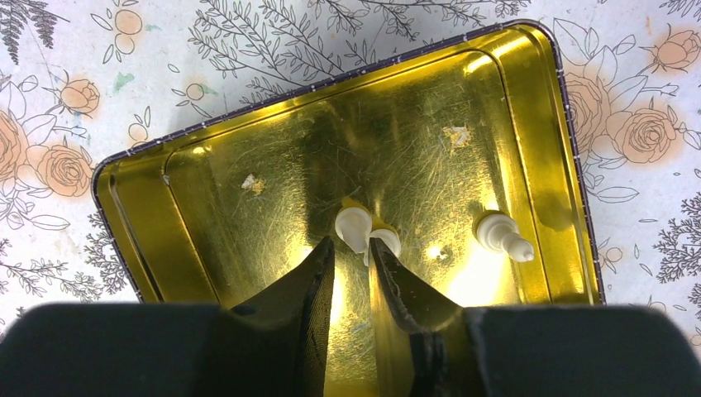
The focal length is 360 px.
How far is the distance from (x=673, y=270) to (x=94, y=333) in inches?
9.76

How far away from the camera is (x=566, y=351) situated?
0.103 ft

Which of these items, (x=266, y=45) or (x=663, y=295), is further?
(x=663, y=295)

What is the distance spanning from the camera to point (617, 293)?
19.0 centimetres

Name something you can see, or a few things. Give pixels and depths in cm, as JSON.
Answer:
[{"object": "yellow tray", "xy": [132, 215], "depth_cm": 14.6}]

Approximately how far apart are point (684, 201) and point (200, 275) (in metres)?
0.251

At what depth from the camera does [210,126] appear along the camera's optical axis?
12.5 cm

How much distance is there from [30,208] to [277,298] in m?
0.188

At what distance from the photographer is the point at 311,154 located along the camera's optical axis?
0.174 m

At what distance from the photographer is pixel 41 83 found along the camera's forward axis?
0.571 feet

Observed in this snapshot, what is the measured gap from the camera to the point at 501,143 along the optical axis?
17.0 cm

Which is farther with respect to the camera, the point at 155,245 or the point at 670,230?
the point at 670,230

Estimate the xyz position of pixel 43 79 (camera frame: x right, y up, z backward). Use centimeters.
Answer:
(-15.2, 6.0, -17.4)

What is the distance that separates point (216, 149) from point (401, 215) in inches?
3.81

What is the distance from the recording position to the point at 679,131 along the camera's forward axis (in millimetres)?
172

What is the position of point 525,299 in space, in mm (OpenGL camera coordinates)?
(91, -52, -189)

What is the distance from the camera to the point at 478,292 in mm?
188

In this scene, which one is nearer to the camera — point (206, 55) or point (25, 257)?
point (206, 55)
